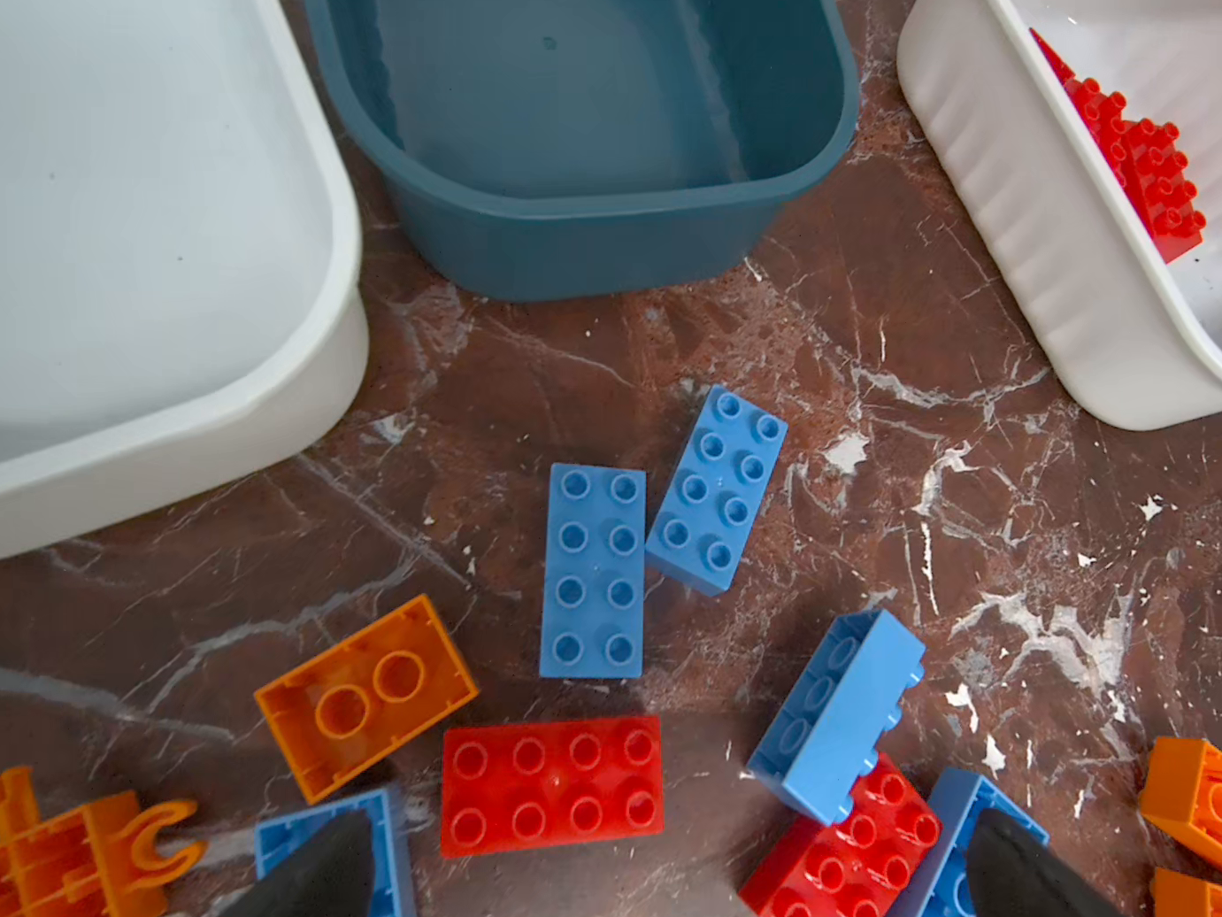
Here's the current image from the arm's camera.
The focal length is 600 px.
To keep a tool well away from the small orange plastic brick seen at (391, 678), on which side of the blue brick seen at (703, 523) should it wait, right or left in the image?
right
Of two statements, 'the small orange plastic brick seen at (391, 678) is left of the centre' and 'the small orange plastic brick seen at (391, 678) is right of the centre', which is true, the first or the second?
the first
